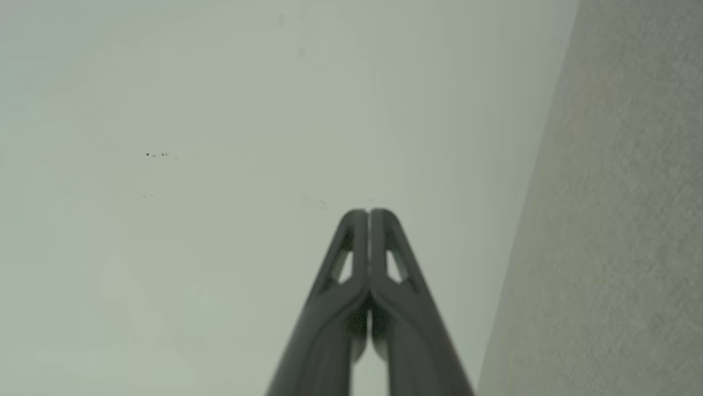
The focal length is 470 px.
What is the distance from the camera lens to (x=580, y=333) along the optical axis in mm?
303

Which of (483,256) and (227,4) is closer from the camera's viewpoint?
(227,4)

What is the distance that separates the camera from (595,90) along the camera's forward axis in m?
0.302

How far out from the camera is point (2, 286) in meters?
0.803

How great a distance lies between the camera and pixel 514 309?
1.543ft

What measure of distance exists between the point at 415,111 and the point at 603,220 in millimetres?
381

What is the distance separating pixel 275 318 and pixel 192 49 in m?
0.478

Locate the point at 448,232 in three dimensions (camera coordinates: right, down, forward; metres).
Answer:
(0.157, 0.053, 0.740)

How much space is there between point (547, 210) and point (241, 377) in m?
0.759

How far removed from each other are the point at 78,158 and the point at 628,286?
27.60 inches

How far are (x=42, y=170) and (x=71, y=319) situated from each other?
31.5 centimetres

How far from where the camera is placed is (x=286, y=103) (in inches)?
24.71

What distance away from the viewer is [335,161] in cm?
67.4

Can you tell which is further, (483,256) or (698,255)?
(483,256)

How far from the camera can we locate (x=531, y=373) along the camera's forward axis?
1.321ft

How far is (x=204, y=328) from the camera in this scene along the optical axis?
858mm

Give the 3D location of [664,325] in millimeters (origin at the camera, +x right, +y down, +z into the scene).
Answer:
(151, 61, 213)

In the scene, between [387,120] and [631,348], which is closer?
[631,348]

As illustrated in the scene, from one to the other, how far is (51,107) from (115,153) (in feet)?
0.322

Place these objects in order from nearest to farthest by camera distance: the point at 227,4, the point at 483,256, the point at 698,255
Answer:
the point at 698,255
the point at 227,4
the point at 483,256

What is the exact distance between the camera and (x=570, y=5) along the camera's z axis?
0.535 m

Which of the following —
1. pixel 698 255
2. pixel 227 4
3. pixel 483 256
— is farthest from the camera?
pixel 483 256

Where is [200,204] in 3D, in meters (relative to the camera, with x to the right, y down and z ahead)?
(-0.228, 0.007, 0.709)
